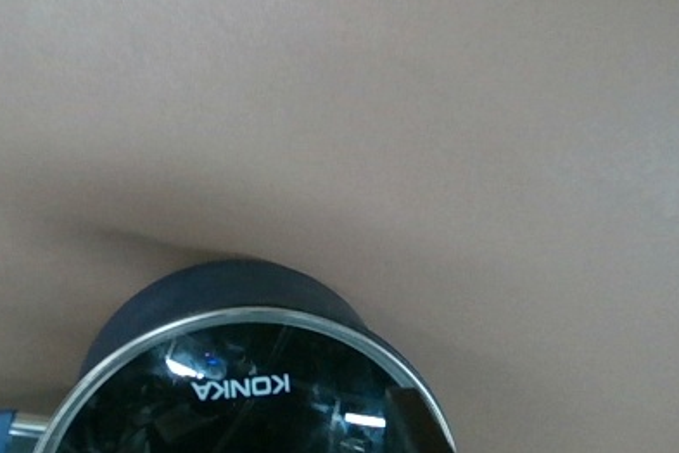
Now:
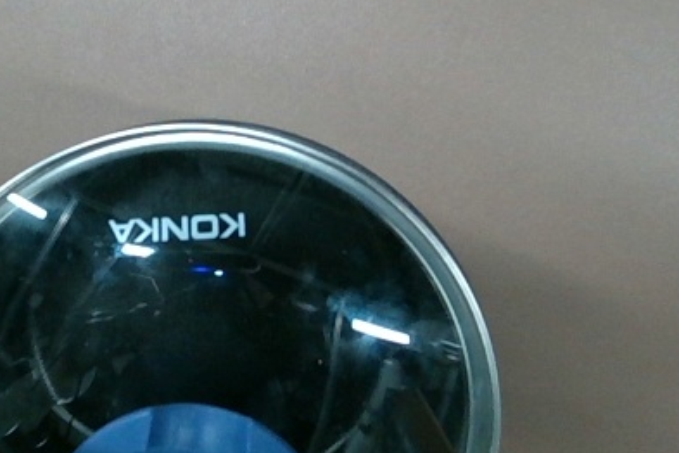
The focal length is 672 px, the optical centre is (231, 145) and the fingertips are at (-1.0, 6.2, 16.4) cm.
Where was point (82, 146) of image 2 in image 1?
[167, 326]
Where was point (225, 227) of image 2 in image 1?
[275, 385]
